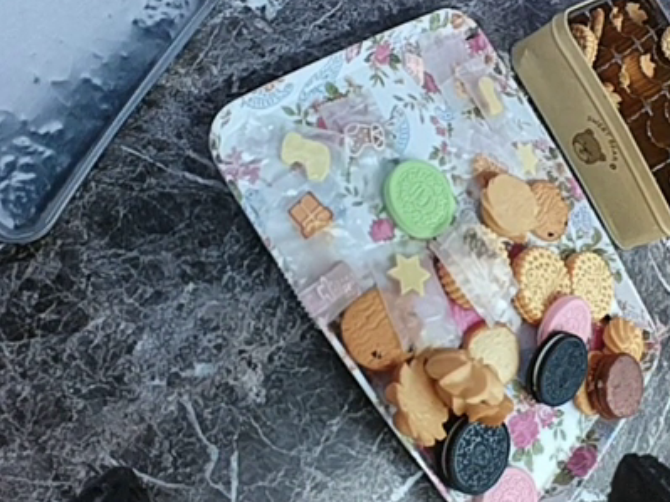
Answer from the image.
Say the tan round cookie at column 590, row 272 is blown rightward. Does it drift toward the edge or the middle of the image?
A. the edge
B. the middle
Answer: A. the edge
Is the tan round cookie closest to the right or left edge of the photo?
A. right
B. left
Answer: A. right
